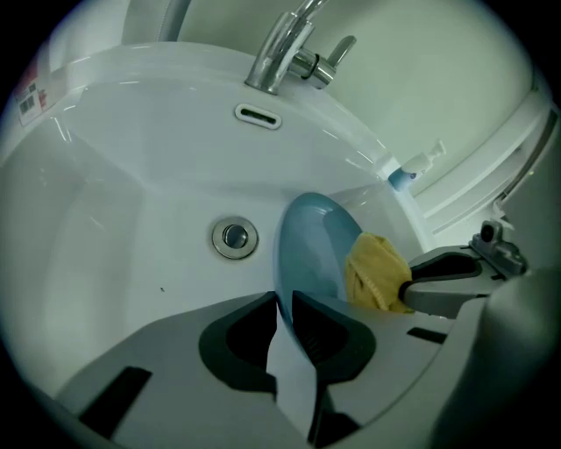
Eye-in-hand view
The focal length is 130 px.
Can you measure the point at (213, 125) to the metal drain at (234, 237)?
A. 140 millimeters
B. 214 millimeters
A
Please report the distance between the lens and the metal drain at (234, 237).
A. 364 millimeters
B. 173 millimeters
B
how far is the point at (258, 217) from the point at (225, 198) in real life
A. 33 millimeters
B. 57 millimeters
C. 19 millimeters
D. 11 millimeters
B
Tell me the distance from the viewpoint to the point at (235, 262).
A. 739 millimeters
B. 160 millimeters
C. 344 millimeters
B
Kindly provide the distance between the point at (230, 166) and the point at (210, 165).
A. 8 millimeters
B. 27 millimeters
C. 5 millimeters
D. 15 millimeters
B
